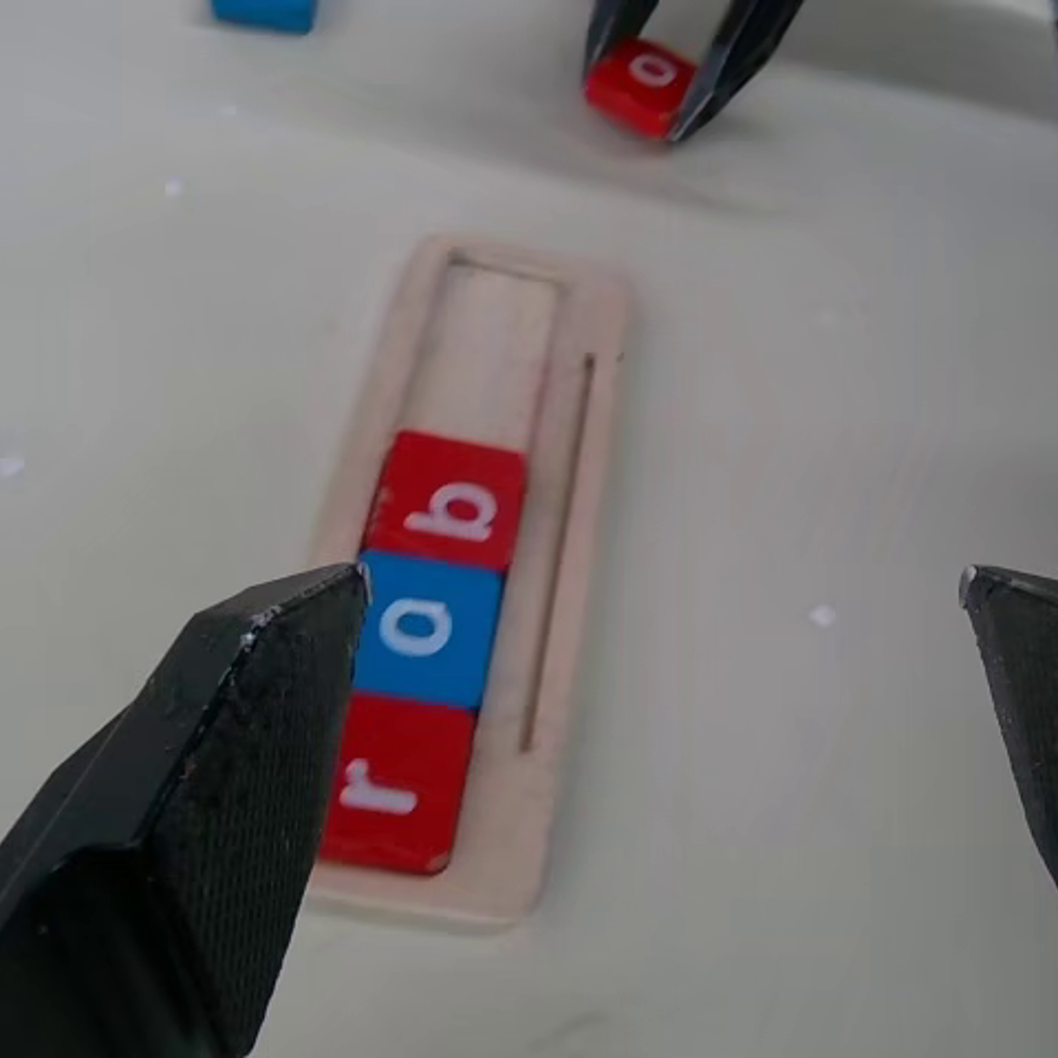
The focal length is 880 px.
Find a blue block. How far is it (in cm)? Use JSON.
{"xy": [428, 622], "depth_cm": 17.3}
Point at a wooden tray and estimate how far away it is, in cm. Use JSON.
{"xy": [503, 340], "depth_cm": 22.1}
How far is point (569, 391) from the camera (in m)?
0.213
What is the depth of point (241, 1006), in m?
0.069
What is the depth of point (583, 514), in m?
0.195
